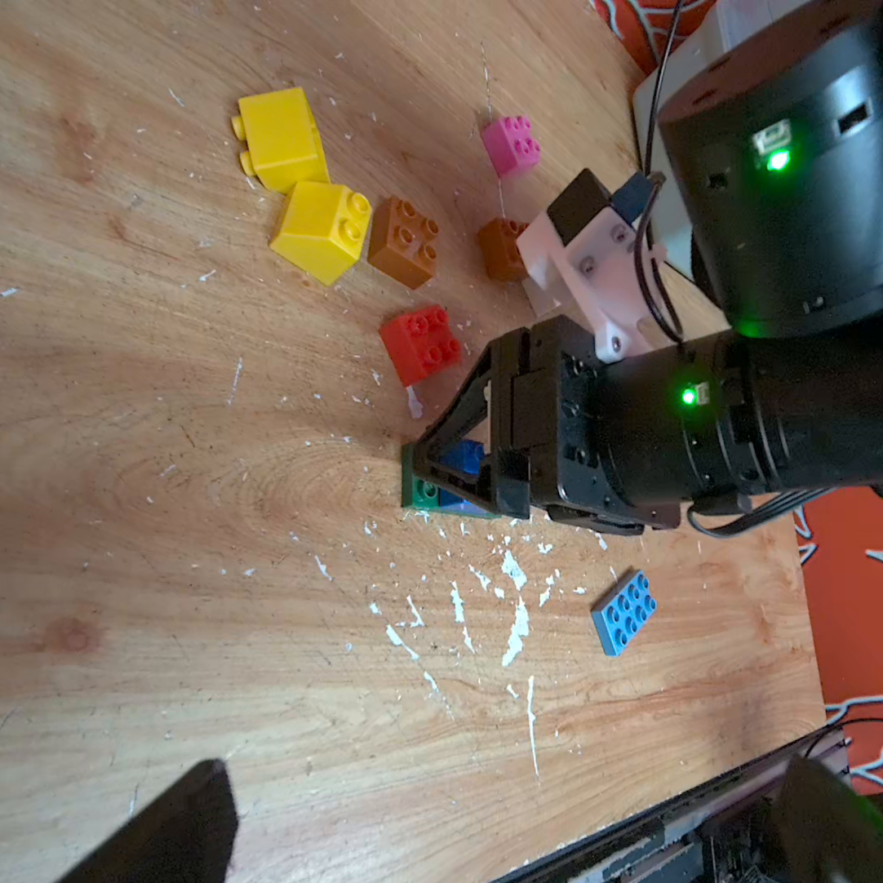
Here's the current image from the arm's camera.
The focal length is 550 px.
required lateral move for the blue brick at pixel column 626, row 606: Right
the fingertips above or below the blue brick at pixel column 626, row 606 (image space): Below
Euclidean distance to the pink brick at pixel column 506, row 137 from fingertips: 0.394 m
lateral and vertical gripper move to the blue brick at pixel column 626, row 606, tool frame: 0.090 m to the right, then 0.168 m down
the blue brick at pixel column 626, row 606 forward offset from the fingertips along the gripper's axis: 0.247 m
